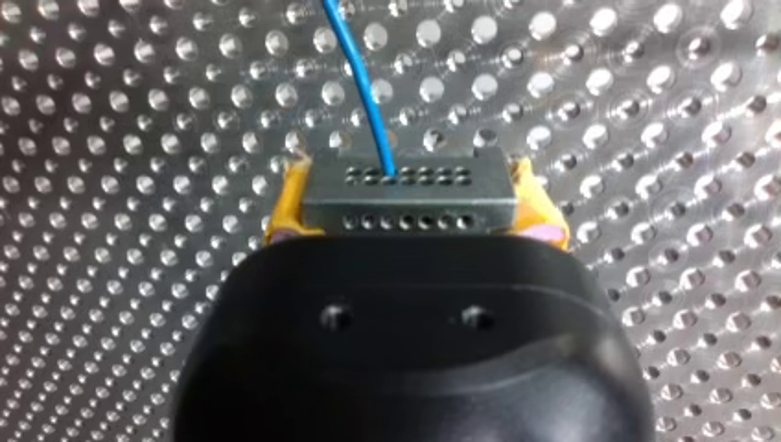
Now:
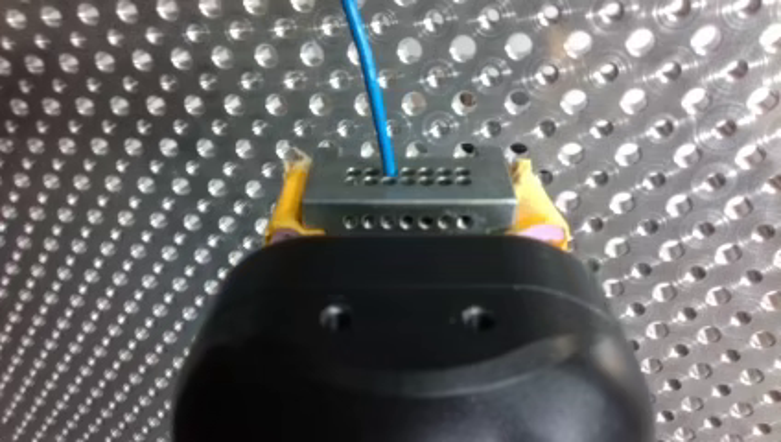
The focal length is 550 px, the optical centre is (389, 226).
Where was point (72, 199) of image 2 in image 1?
[65, 203]
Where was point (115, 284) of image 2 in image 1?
[109, 294]
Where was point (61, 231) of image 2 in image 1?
[52, 238]
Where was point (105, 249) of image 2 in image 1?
[100, 256]
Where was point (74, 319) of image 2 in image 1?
[64, 333]
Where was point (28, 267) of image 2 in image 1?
[15, 279]
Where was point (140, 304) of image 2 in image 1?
[136, 314]
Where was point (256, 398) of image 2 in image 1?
on the gripper
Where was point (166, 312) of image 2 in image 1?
[164, 321]
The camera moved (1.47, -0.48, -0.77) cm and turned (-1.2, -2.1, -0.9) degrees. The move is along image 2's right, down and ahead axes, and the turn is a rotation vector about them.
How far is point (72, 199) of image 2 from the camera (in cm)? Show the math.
Same point in image 1: (65, 203)
Lens distortion: small
Without the rotation = (65, 203) rotated by (1.2, 2.1, 0.9) degrees = (92, 187)
Parallax in x = 92 - 72 = 20 px
Pixels from centre = 92 - 389 = -297 px
Depth = (focal length * move right - pixels from centre * move ahead) / parallax = (550 * 1.47 - (-297) * (-0.77)) / 20 = (808.5 - 228.69) / 20 = 579.81 / 20 = 29.0 cm
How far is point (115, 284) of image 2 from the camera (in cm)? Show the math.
Same point in image 1: (109, 294)
Lens distortion: small
Without the rotation = (109, 294) rotated by (1.2, 2.1, 0.9) degrees = (134, 277)
Parallax in x = 134 - 115 = 19 px
Pixels from centre = 134 - 389 = -255 px
Depth = (focal length * move right - pixels from centre * move ahead) / parallax = (550 * 1.47 - (-255) * (-0.77)) / 19 = (808.5 - 196.35) / 19 = 612.15 / 19 = 32.2 cm
